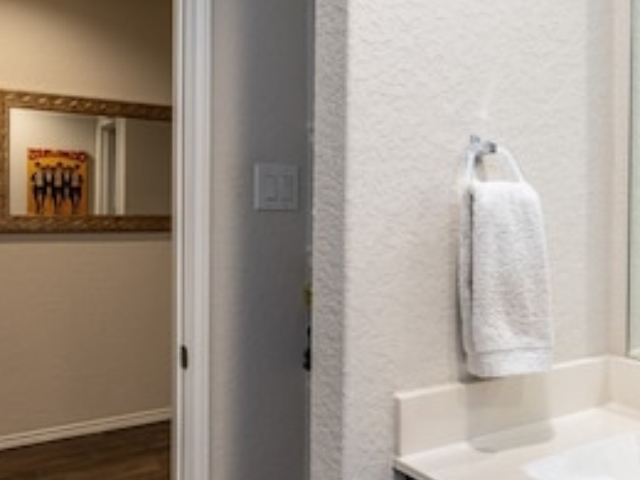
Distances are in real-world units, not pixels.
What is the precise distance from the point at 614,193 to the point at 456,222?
1.42ft

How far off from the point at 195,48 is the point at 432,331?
3.19 ft

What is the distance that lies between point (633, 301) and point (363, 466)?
65 cm

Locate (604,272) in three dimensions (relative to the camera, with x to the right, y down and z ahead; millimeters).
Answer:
(610, 68, 1270)

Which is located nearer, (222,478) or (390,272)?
(390,272)

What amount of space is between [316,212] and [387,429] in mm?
377

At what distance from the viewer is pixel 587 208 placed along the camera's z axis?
1238 mm

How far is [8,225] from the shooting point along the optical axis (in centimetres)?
371

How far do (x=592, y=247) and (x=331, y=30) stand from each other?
26.9 inches

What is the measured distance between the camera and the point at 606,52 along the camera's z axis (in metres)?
1.25

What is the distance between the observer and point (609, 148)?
1.27 metres

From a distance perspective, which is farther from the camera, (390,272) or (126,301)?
(126,301)

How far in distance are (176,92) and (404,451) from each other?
1.08 meters

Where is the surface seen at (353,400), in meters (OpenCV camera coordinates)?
(0.06, 0.25, 1.02)

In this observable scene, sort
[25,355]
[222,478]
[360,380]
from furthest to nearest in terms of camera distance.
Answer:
[25,355], [222,478], [360,380]

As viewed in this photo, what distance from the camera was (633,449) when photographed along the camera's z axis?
41.3 inches

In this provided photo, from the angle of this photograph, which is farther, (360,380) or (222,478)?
(222,478)

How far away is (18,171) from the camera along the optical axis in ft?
12.3

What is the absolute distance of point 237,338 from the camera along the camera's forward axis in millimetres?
1739

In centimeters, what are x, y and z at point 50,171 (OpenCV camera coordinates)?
(-141, -38, 382)

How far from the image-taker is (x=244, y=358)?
1746mm

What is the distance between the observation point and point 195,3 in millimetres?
1636

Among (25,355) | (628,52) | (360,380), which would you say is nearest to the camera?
(360,380)
